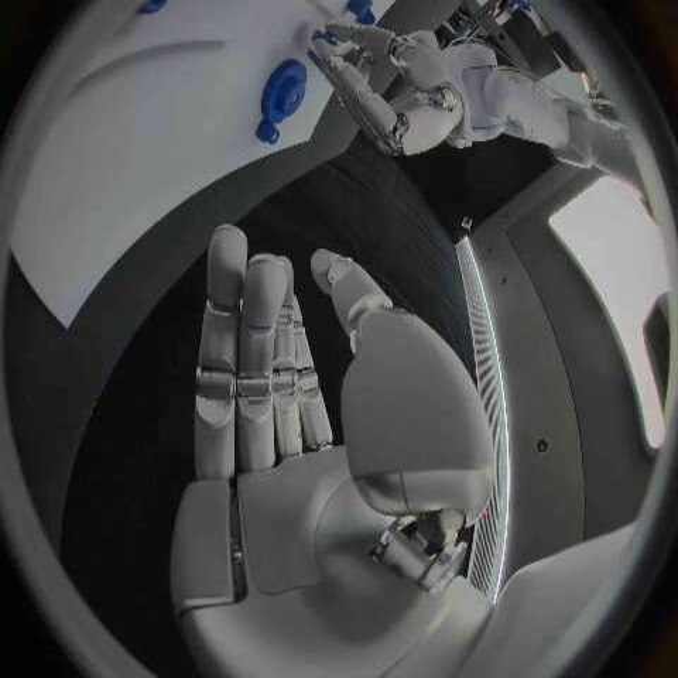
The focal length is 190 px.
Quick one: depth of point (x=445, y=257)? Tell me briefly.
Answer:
Point (x=445, y=257) sits 6.4 feet from the camera.
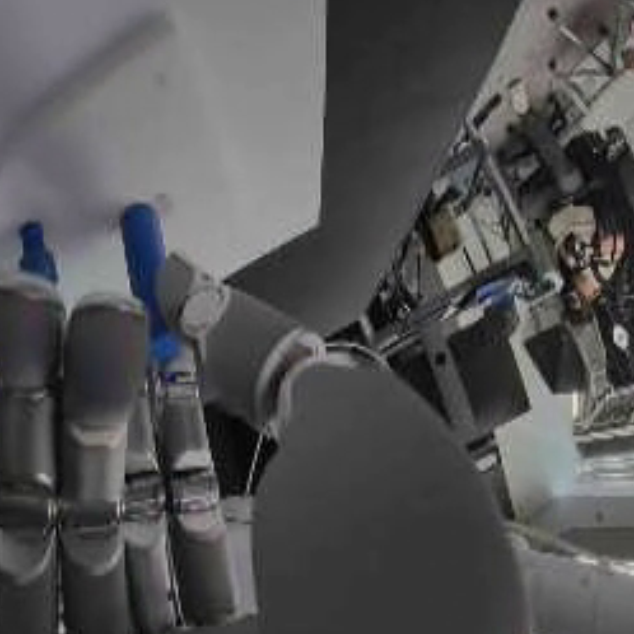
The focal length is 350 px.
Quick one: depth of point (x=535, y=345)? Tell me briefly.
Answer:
Point (x=535, y=345) sits 9.4 feet from the camera.
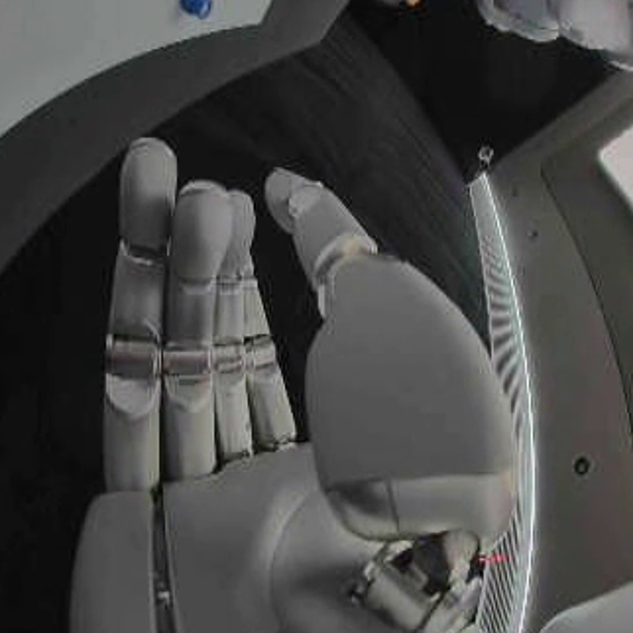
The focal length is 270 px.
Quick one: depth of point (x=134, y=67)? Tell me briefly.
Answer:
Point (x=134, y=67) sits 0.5 feet from the camera.
